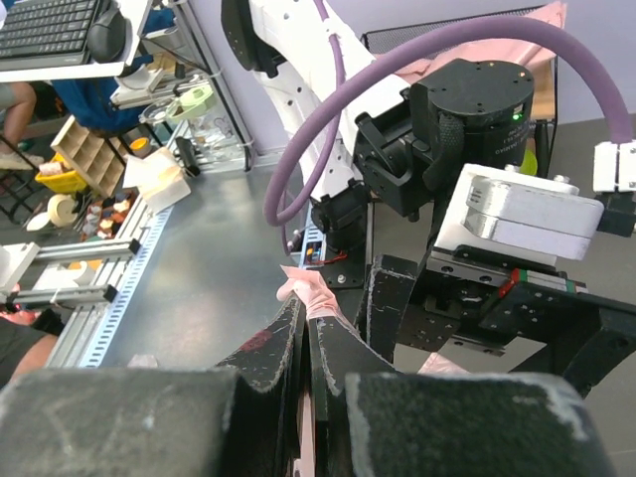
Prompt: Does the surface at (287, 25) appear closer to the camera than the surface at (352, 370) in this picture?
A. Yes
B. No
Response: B

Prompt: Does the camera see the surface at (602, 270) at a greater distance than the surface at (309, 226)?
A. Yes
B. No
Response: B

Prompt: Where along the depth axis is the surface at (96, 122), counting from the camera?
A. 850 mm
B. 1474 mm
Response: B

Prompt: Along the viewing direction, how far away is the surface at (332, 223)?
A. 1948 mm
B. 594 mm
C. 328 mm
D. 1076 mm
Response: B

